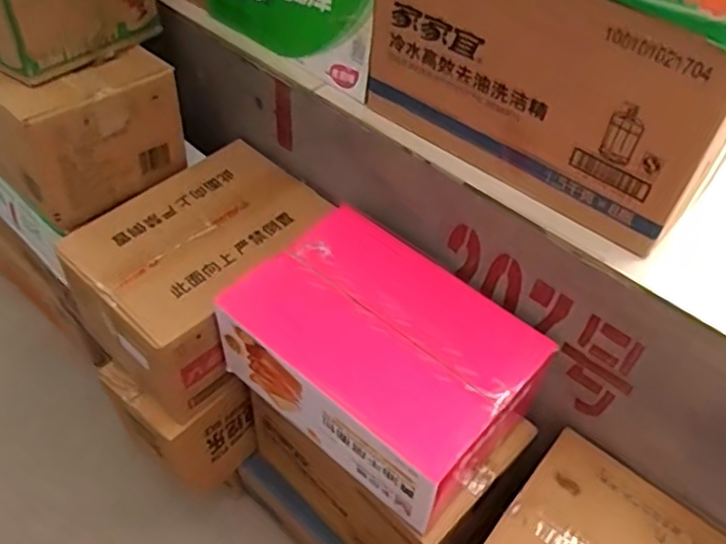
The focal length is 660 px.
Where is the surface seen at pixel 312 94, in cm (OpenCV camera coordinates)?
(-7.5, -26.7, 99.7)

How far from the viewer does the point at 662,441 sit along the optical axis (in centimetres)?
92.1

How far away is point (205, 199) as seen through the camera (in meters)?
1.062

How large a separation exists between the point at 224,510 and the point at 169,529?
126 millimetres

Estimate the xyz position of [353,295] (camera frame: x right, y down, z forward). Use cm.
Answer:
(-1.3, 3.1, 89.6)

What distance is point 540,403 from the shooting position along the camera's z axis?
0.963 meters

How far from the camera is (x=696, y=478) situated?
917mm

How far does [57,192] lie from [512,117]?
652mm

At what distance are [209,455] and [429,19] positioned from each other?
798mm

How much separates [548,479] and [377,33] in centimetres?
64.1

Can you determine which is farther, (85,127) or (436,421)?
(85,127)

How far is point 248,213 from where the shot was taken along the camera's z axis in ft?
3.440

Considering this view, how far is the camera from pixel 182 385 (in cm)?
98.0

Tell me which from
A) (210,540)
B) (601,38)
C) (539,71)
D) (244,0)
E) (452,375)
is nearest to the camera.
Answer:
(601,38)

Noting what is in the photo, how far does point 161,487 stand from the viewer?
1425 mm

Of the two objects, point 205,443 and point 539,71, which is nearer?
point 539,71

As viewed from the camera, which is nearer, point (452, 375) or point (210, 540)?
point (452, 375)

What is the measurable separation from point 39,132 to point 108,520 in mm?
852

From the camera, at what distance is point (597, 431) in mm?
941

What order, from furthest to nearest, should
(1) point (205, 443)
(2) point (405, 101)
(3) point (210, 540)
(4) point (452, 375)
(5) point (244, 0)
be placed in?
(3) point (210, 540), (1) point (205, 443), (5) point (244, 0), (2) point (405, 101), (4) point (452, 375)

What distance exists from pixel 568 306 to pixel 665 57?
1.076ft

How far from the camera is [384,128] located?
0.971m

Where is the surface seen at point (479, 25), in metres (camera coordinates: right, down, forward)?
(0.133, -0.282, 0.758)
